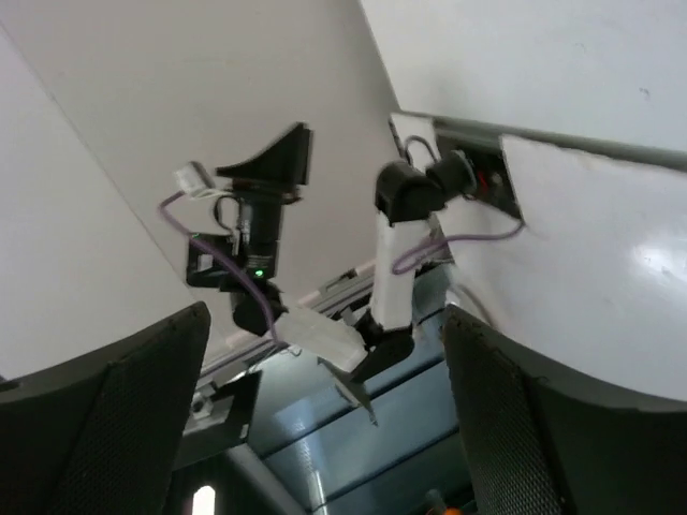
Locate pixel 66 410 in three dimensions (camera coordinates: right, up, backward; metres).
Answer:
(-0.048, -0.025, -0.072)

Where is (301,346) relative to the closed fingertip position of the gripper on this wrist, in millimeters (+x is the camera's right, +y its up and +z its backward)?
(-59, -109, -494)

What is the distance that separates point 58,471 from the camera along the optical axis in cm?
7.0

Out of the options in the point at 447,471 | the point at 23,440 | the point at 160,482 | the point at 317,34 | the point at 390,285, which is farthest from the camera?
the point at 447,471

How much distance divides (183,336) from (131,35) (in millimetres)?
798

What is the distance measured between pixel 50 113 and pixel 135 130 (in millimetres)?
136

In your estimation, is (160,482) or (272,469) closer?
(160,482)

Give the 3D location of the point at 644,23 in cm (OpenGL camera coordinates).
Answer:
(19.2, 15.4, -26.5)

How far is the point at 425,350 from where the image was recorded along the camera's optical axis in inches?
150.72

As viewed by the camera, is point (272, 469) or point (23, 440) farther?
point (272, 469)

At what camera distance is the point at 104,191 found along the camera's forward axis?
795 millimetres

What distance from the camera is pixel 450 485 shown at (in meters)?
4.336

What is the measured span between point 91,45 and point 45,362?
2.109 ft

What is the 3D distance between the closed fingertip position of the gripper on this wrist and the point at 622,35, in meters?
0.295

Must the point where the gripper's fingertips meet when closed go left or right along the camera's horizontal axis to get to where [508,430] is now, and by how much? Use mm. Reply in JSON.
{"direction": "right", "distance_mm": 41}

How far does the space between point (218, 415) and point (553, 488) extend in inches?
39.98

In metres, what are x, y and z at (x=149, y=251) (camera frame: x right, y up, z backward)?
(-0.398, 0.025, -0.858)

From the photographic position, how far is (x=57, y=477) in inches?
2.77

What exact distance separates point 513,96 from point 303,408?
3657 millimetres

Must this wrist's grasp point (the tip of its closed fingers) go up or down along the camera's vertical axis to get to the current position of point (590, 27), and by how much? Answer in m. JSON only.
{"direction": "up", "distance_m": 0.190}

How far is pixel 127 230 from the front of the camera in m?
0.831

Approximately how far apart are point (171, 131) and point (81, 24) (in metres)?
0.212

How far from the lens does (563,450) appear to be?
6.7 centimetres

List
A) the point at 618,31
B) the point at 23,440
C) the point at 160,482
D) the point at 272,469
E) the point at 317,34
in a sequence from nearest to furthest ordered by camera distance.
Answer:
the point at 23,440 < the point at 160,482 < the point at 618,31 < the point at 317,34 < the point at 272,469

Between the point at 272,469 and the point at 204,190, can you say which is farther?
the point at 272,469

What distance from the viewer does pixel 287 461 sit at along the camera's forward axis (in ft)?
12.733

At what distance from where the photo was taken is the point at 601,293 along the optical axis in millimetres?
460
